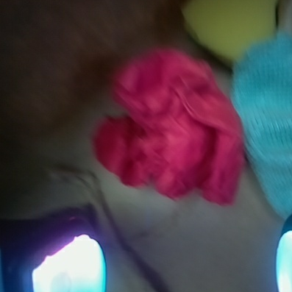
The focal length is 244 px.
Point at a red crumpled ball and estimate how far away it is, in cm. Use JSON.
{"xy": [173, 135], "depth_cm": 9.0}
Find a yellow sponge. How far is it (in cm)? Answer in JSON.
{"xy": [234, 10], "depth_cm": 10.8}
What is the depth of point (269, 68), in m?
0.110
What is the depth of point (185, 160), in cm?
9.0
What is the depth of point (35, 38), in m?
0.102
